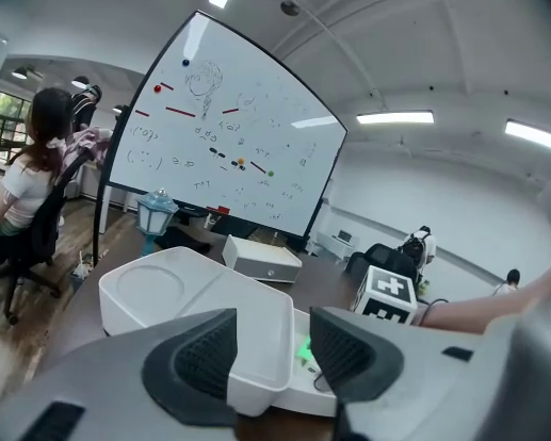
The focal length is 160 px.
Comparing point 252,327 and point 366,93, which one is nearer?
point 252,327

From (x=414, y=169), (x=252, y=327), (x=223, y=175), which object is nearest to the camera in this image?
(x=252, y=327)

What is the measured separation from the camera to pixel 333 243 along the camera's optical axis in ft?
10.900

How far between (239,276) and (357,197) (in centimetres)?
387.8

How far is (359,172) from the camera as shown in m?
3.655

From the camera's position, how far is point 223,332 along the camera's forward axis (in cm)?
8.3

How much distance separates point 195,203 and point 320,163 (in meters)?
0.816

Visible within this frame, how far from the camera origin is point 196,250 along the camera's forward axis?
475 mm

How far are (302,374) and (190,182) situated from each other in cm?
77.0

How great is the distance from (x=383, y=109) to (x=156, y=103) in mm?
3243

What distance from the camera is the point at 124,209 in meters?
1.995

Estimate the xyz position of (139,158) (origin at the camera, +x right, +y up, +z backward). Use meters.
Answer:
(-0.560, 0.266, -0.522)

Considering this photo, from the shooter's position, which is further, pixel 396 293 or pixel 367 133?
pixel 367 133

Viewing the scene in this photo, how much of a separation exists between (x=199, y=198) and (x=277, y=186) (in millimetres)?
435

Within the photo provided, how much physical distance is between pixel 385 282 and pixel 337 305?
414mm

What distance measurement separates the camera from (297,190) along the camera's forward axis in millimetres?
1009

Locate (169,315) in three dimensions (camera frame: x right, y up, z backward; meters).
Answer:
(-0.121, -0.109, -0.146)

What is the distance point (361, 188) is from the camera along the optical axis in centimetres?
353.6

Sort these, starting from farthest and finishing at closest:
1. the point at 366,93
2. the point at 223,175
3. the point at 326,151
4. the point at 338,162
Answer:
1. the point at 338,162
2. the point at 366,93
3. the point at 326,151
4. the point at 223,175

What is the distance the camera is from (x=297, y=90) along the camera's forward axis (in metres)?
0.787

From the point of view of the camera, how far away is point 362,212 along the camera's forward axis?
3387 mm

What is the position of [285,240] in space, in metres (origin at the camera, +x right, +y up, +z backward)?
(0.268, -0.548, -4.415)

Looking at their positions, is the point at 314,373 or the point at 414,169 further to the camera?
the point at 414,169
